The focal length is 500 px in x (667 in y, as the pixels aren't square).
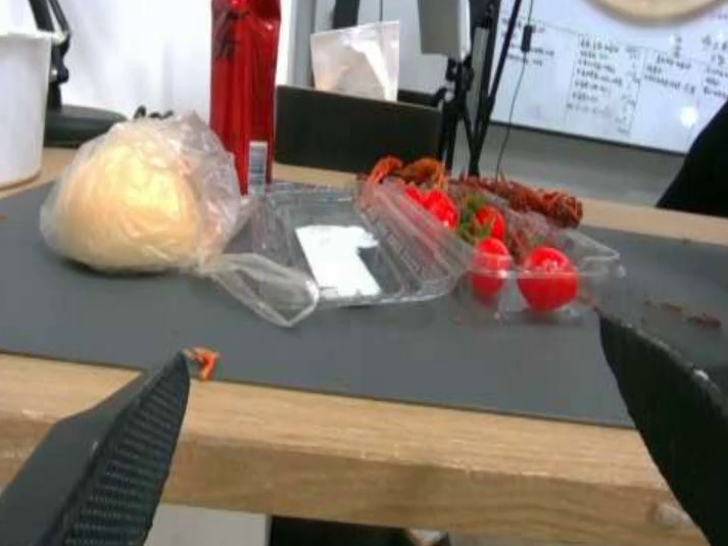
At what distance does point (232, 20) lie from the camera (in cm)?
40.0

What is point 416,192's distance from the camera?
0.418 meters

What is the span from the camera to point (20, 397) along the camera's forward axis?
0.167 meters

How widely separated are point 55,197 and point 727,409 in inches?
11.38

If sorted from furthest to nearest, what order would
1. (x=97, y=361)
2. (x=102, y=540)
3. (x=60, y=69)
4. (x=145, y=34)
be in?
(x=145, y=34), (x=60, y=69), (x=97, y=361), (x=102, y=540)

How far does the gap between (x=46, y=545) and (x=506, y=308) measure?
0.257 m

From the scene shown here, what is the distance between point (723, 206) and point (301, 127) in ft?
5.147

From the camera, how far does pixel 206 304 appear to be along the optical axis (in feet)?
0.808

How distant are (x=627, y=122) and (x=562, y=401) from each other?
274.6 cm

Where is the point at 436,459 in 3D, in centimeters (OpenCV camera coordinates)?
(2.5, 4.8, 17.0)

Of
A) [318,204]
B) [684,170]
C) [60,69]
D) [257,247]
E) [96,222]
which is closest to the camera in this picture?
[96,222]

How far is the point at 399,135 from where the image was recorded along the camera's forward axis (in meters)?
0.689

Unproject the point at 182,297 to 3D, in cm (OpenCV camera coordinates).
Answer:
(-9.3, 0.9, 24.9)

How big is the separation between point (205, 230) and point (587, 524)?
211 mm

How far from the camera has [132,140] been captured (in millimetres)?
263

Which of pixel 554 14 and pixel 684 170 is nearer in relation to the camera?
pixel 684 170

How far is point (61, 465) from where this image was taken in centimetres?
7.8

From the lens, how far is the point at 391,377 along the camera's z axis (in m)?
0.210

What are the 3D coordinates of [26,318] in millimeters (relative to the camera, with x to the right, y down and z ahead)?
(-148, 15, 211)

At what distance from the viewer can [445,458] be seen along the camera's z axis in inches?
6.70

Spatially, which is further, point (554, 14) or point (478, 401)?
point (554, 14)

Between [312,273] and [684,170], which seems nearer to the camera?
[312,273]

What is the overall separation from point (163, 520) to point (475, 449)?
3.187 ft
